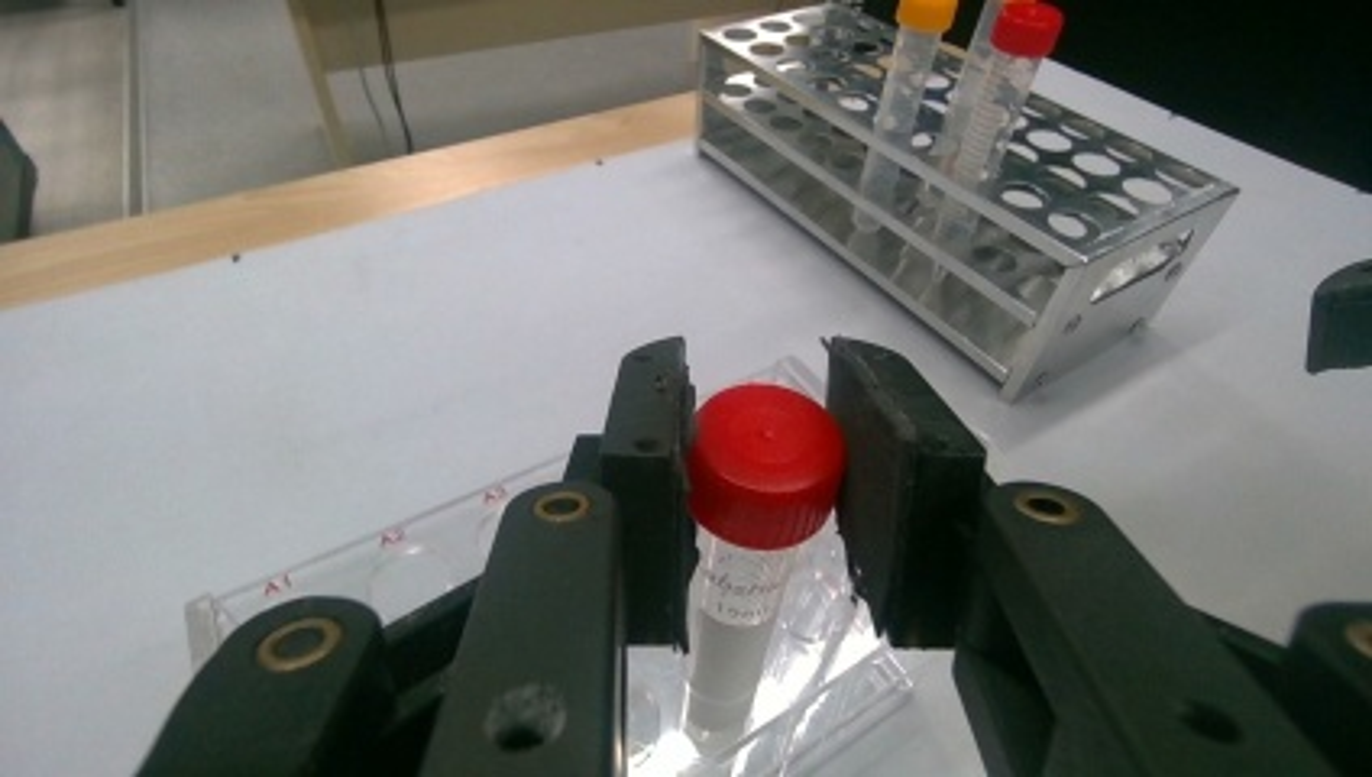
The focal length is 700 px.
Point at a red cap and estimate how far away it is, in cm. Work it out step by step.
Pixel: (1011, 33)
Endpoints: (995, 30), (1059, 30)
Span in the image = 1059 - 995 = 64 px
Physical span ~ 2.0 cm
Distance from the camera = focal length * physical span / span in the image = 700 * 2.0 / 64 = 21.9 cm
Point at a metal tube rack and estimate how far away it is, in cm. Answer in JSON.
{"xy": [1030, 289], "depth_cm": 26.4}
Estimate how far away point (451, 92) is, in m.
2.067
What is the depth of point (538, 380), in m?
0.289
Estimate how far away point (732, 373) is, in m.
0.297
